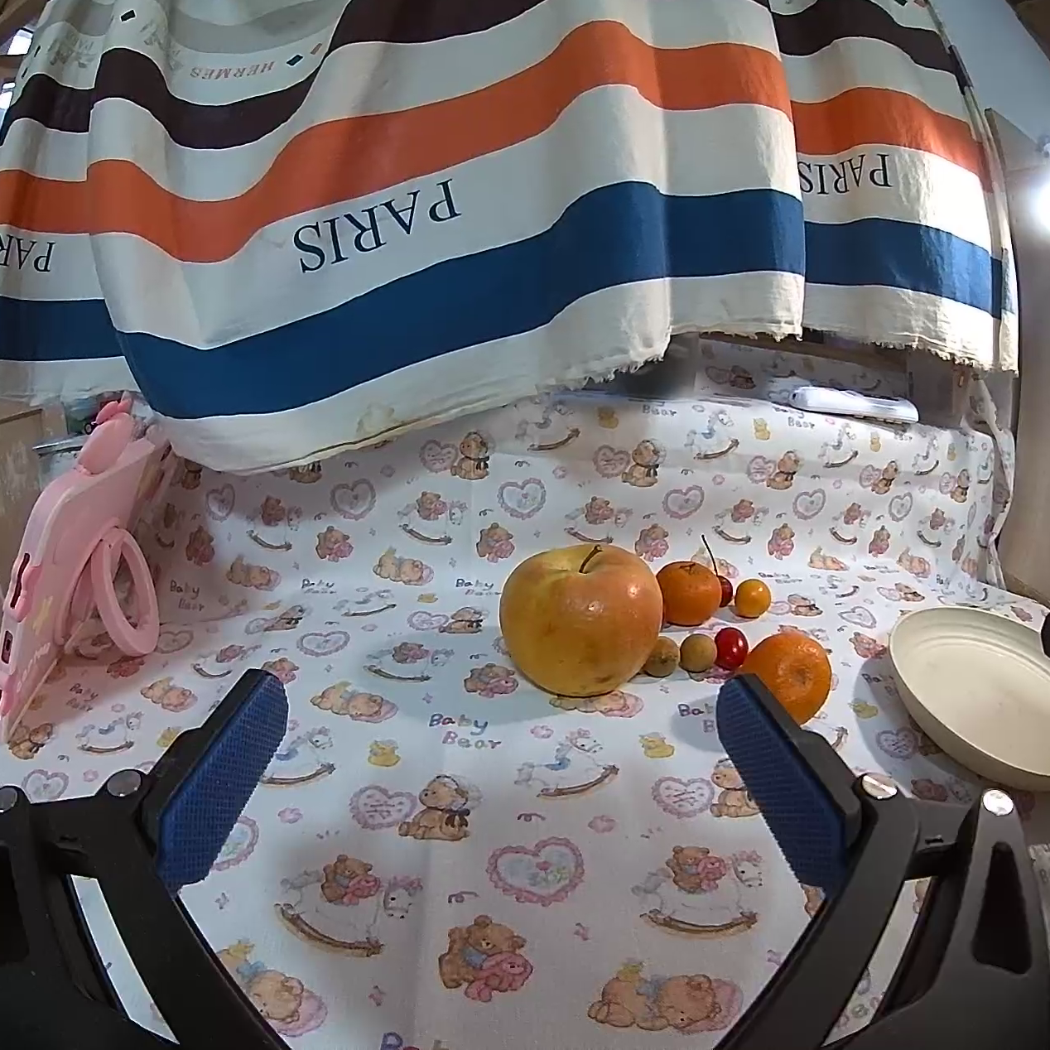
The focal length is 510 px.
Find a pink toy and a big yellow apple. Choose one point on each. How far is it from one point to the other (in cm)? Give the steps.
Pink toy: at (75, 539), depth: about 22.2 cm
Big yellow apple: at (581, 610), depth: about 24.3 cm
Difference in the image plane: about 29.0 cm
Depth difference = 24.3 - 22.2 = 2.1 cm
Distance = sqrt(difference in the image plane^2 + depth difference^2) = sqrt(29.0^2 + 2.1^2) = 29.1 cm
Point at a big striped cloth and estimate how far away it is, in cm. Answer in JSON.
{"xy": [324, 214], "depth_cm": 29.4}
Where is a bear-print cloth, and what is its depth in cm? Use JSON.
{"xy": [461, 857], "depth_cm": 16.7}
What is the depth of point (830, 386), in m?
0.478
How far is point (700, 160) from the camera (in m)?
0.281
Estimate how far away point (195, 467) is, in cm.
40.3
